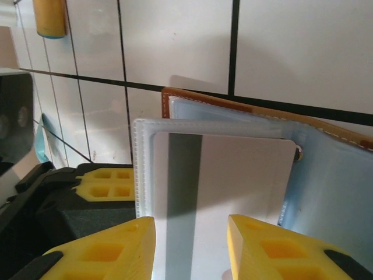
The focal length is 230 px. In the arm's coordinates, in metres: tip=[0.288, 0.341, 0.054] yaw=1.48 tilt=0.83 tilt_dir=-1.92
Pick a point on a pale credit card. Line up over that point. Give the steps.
Pale credit card: pixel (234, 174)
Where the gripper would land: (195, 225)
Offset right in the image ≈ 0.011 m
Offset up in the image ≈ 0.022 m
Image right, in the arm's axes = (cos(yaw), sin(yaw)) = (cos(1.48), sin(1.48)) = (0.091, 0.996)
Image up, in the arm's axes = (-sin(yaw), cos(yaw)) = (-0.996, 0.091)
Move = offset right * image right + offset up * image up = 0.011 * (0.091, 0.996) + 0.022 * (-0.996, 0.091) = (-0.021, 0.013) m
New position = tip + move = (0.288, 0.341) + (-0.021, 0.013) = (0.267, 0.354) m
Distance to move = sqrt((-0.021)^2 + 0.013^2) = 0.025 m
Lined up before moving (within 0.02 m)? 0.025 >= 0.02, so no
